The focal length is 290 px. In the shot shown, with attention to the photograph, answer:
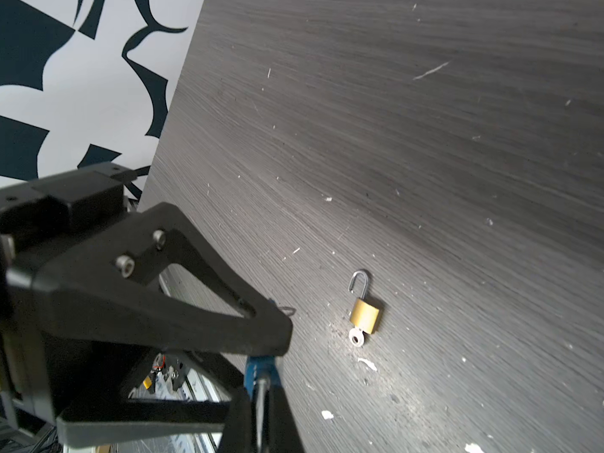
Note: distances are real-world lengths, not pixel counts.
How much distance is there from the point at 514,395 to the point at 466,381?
2.3 centimetres

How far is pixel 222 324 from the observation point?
9.3 centimetres

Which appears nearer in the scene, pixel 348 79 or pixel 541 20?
pixel 541 20

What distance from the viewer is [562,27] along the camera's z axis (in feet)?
0.638

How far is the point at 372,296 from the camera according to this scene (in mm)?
238

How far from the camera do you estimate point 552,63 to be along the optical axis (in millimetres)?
195

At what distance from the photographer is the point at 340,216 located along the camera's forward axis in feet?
0.870

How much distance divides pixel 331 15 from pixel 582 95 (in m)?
0.214

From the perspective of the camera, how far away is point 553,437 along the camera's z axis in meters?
0.171

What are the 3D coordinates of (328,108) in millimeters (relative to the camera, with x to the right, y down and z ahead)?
(23, -107, 289)

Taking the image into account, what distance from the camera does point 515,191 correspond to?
19.6 cm

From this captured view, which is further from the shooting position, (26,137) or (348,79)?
(26,137)

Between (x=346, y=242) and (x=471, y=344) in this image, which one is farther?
(x=346, y=242)

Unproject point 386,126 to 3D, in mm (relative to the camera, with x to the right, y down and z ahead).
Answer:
(67, -76, 250)

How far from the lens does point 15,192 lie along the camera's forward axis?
0.256ft

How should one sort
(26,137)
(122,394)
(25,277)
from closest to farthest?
(25,277), (122,394), (26,137)

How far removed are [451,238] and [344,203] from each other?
8.7 centimetres

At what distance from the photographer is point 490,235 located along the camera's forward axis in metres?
0.200

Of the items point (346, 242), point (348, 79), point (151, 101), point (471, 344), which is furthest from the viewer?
point (151, 101)

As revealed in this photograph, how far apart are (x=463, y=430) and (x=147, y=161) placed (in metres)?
0.656

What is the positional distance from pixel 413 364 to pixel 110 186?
0.712 feet

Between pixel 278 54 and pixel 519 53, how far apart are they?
0.231 m

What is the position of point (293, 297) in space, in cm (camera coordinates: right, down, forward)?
(-1.1, 6.7, 28.6)
